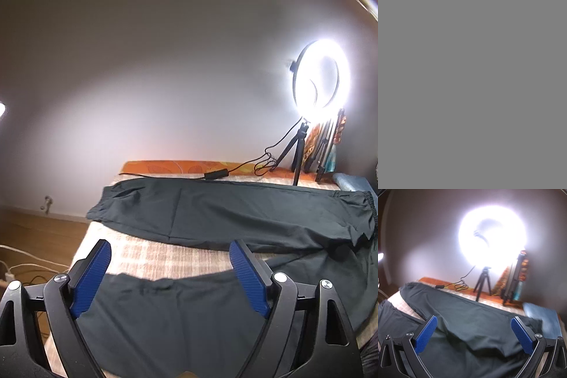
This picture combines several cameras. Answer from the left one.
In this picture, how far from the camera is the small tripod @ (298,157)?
Around 18.2 inches
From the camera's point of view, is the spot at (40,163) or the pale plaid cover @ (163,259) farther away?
The spot at (40,163)
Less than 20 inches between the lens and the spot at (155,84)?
Yes
